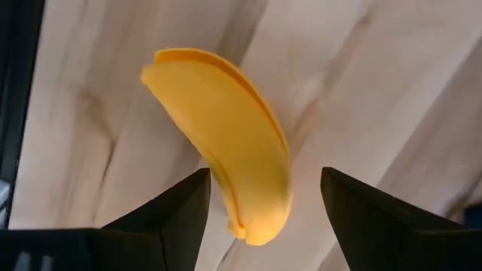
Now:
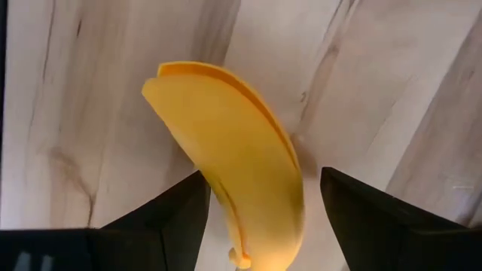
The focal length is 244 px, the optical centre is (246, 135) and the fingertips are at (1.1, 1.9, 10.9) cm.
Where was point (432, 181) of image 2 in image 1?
[436, 162]
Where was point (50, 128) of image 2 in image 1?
[81, 70]
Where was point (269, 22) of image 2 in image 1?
out of view
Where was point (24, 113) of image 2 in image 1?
[58, 50]
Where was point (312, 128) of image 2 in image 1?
[333, 95]
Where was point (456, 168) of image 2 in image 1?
[460, 151]
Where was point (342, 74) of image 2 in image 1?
[369, 46]
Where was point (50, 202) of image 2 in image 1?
[72, 143]
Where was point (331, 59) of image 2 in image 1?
[360, 32]
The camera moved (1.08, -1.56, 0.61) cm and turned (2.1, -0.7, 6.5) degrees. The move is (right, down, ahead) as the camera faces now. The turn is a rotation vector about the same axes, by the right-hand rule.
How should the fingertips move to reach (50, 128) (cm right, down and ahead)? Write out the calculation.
In image 1: (81, 70)
Lens distortion: small
Corrected for the turn = (81, 70) rotated by (-2.1, 0.7, -6.5) degrees = (81, 99)
Shift in x = 81 - 50 = 31 px
Pixels from centre = 81 - 246 = -165 px
Depth = (focal length × move right - pixels from centre × move ahead) / shift = (244 × 1.08 - (-165) × 0.61) / 31 = (263.52 - (-100.65)) / 31 = 364.17 / 31 = 11.7 cm
Right of the camera = (x - centre x) × depth / focal length = (50 - 246) × 11.7 / 244 = -9.4 cm
Down from the camera = (y - centre y) × depth / focal length = (128 - 135) × 11.7 / 244 = -0.3 cm
From the fingertips = (right, down, depth) - fingertips = (-9.4, -0.3, 11.7) - (1.1, 1.9, 10.9) = (-10.5, -2.2, 0.8) cm
Would closing now pinch that exact spot? no
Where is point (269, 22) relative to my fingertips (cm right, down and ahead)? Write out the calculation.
In image 1: out of view, so can't triangulate
Estimated depth ≈ 9.8 cm
Right of the camera = (x - centre x) × depth / focal length = (269 - 246) × 9.8 / 244 = 0.9 cm
Down from the camera = (y - centre y) × depth / focal length = (22 - 135) × 9.8 / 244 = -4.5 cm
From the fingertips = (right, down, depth) - fingertips = (0.9, -4.5, 9.8) - (1.1, 1.9, 10.9) = (-0.2, -6.4, -1.1) cm
Would closing now pinch that exact spot? no
